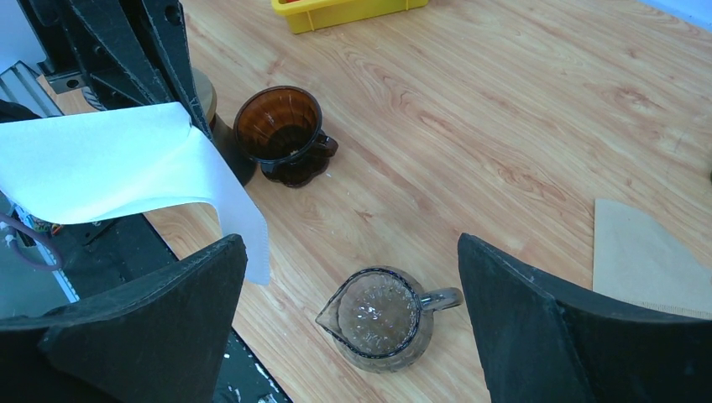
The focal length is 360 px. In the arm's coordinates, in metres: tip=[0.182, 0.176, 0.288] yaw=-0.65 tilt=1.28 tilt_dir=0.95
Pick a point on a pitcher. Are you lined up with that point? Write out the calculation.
Pitcher: pixel (377, 314)
Going straight down, the gripper lands at: (369, 301)
Error right in the picture ≈ 0.007 m
Error up in the picture ≈ -0.011 m
Picture right, in the arm's axes = (cos(yaw), sin(yaw)) = (cos(-0.65), sin(-0.65)) = (0.796, -0.605)
Picture up, in the arm's axes = (-sin(yaw), cos(yaw)) = (0.605, 0.796)
Move = error right × picture right + error up × picture up = 0.007 × (0.796, -0.605) + (-0.011) × (0.605, 0.796) = (-0.001, -0.013) m
New position = tip + move = (0.182, 0.176) + (-0.001, -0.013) = (0.181, 0.163) m
Length of the move = √((-0.001)² + (-0.013)²) = 0.013 m
Lined up (within 0.02 m)? 0.013 < 0.02, so yes
